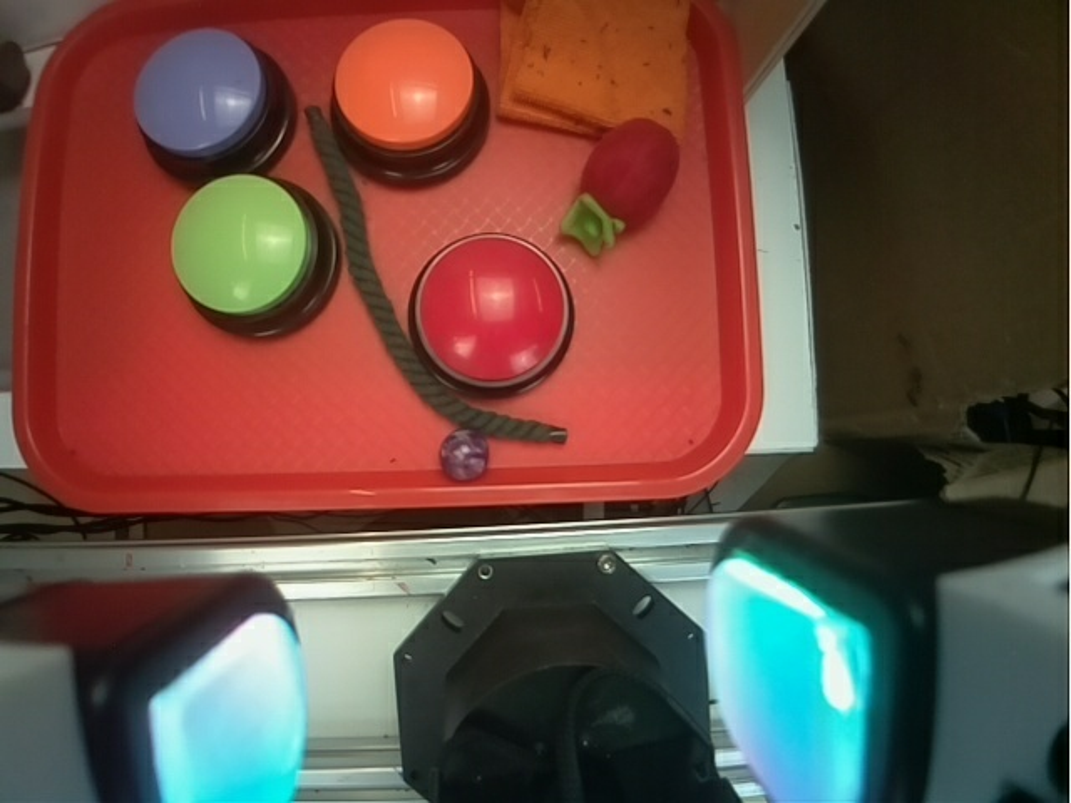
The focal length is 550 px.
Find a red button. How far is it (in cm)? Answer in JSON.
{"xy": [491, 308], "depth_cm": 26.7}
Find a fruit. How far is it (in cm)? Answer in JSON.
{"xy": [633, 173], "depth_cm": 26.9}
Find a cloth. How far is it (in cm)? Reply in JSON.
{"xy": [596, 59], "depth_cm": 29.7}
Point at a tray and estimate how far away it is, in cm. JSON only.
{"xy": [201, 454], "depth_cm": 29.1}
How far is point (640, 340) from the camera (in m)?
0.305
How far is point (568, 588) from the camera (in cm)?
26.4
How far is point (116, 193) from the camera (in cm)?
29.5
